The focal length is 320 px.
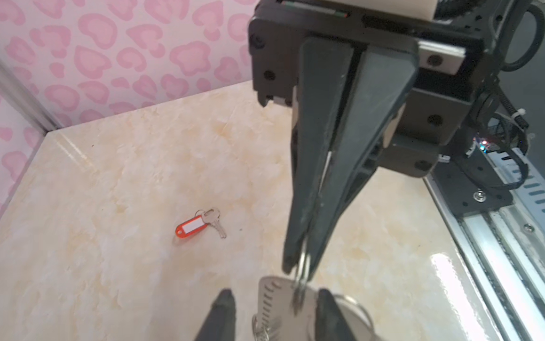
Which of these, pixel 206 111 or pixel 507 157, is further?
pixel 206 111

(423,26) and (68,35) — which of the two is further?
(68,35)

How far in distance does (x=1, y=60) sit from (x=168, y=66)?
0.32m

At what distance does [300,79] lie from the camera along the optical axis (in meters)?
0.12

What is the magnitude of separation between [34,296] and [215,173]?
29.6 cm

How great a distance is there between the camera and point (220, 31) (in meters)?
0.63

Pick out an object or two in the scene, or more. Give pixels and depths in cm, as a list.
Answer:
- red-orange key (196,227): 46.6 cm

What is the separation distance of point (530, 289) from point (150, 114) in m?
0.65

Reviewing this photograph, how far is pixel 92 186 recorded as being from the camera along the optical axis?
0.57 metres

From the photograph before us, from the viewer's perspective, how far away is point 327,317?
8.5 cm

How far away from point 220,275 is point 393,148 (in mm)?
328

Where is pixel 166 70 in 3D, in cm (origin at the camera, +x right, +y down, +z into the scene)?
(-23.8, -21.0, 68.6)

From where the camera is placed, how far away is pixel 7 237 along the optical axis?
1.799 feet

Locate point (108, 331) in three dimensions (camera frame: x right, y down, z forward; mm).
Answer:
(-203, 183, 420)

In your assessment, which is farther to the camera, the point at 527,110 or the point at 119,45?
the point at 119,45

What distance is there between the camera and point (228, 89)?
646mm

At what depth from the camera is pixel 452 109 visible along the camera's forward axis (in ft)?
0.45

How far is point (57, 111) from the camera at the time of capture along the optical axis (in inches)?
28.62
